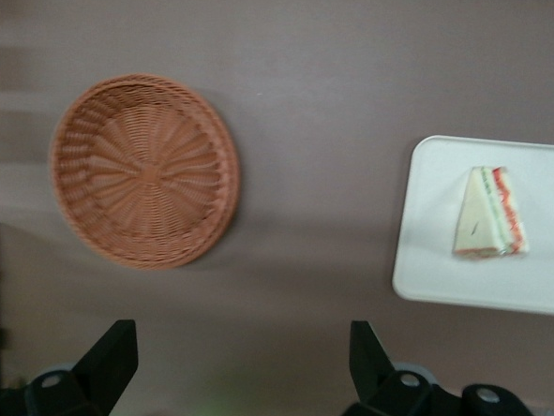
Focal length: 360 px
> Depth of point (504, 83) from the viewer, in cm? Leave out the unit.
53.6
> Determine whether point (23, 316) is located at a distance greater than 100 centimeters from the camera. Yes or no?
No
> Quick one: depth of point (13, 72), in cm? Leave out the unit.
58.0
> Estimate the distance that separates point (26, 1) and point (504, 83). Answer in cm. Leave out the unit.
73.7
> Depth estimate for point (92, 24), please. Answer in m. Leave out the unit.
0.559
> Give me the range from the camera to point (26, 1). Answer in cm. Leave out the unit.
56.0
